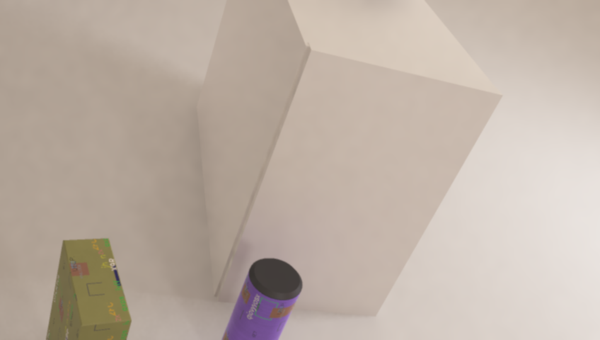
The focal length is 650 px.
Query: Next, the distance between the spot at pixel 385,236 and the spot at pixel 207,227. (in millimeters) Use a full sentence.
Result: Between the spot at pixel 385,236 and the spot at pixel 207,227, the distance is 244 mm.
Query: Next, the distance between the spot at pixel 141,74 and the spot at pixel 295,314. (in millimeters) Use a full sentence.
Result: Between the spot at pixel 141,74 and the spot at pixel 295,314, the distance is 538 mm.
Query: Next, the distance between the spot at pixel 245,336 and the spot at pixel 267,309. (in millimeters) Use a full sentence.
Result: Between the spot at pixel 245,336 and the spot at pixel 267,309, the distance is 44 mm.
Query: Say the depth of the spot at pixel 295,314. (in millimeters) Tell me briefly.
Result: The spot at pixel 295,314 sits 762 mm from the camera.
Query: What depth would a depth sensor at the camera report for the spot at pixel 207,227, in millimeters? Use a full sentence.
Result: Judging by eye, the spot at pixel 207,227 is 837 mm from the camera.
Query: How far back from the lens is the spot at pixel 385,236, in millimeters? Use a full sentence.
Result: Relative to the camera, the spot at pixel 385,236 sits at a depth of 722 mm.
